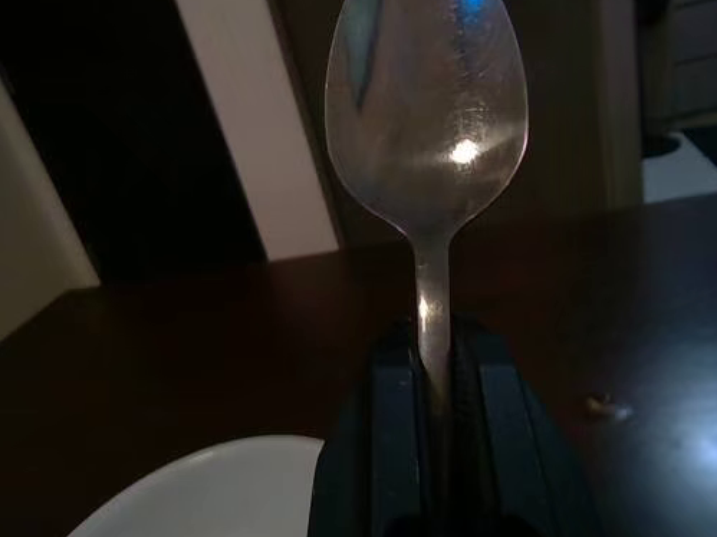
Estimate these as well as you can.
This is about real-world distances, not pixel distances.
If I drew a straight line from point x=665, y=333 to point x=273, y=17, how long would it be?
54.2 centimeters

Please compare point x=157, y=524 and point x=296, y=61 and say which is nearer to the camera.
point x=157, y=524

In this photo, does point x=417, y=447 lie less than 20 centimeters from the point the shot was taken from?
yes

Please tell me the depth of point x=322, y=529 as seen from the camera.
6.6 centimeters

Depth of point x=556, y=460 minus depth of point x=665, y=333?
-26.2 centimeters

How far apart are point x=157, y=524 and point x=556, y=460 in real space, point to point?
22.5 centimeters

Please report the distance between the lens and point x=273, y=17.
66.7 centimeters

